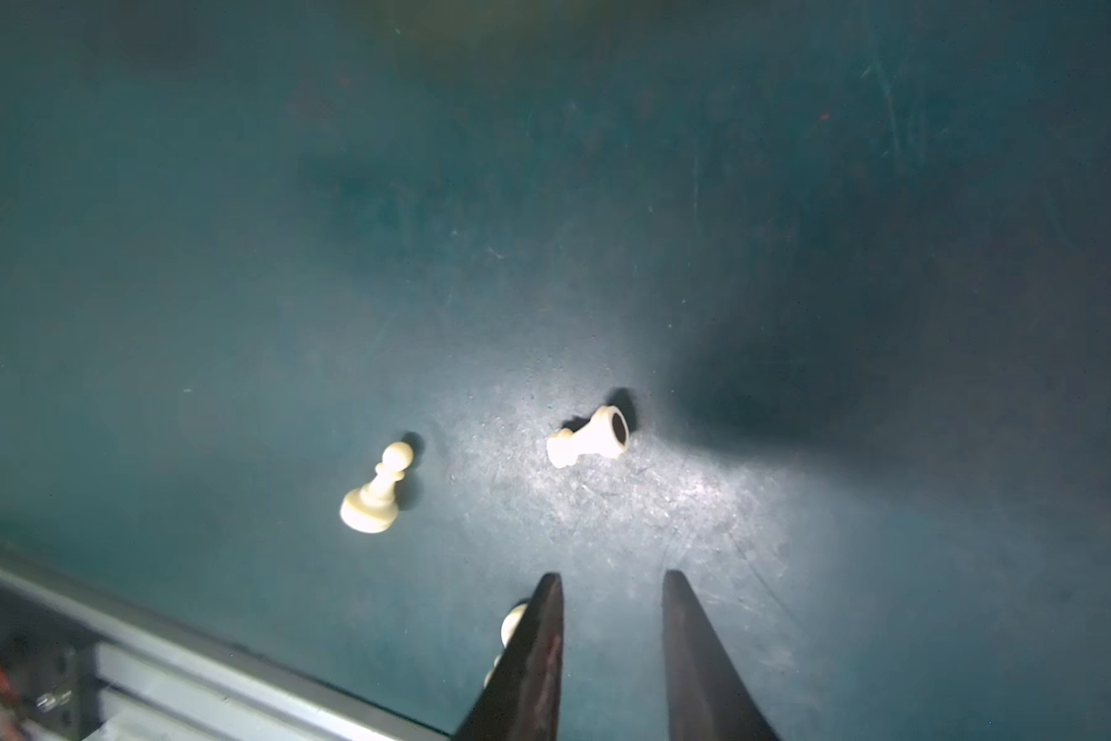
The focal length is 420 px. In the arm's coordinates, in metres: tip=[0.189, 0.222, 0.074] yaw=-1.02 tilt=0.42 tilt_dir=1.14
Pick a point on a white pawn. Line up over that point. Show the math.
White pawn: pixel (368, 505)
Where the gripper would land: (644, 483)
Error right in the picture: about -0.114 m
Error up in the picture: about -0.014 m
Picture right, in the arm's axes = (cos(yaw), sin(yaw)) = (cos(-1.02), sin(-1.02)) = (0.523, -0.852)
Picture up, in the arm's axes = (-sin(yaw), cos(yaw)) = (0.852, 0.523)
Move = error right * picture right + error up * picture up = -0.114 * (0.523, -0.852) + (-0.014) * (0.852, 0.523) = (-0.072, 0.090) m
Target = tip + move = (0.189, 0.222) + (-0.072, 0.090) = (0.117, 0.312) m
Length of the move = sqrt((-0.072)^2 + 0.090^2) = 0.115 m
Lined up already (within 0.02 m)? 0.115 >= 0.02, so no
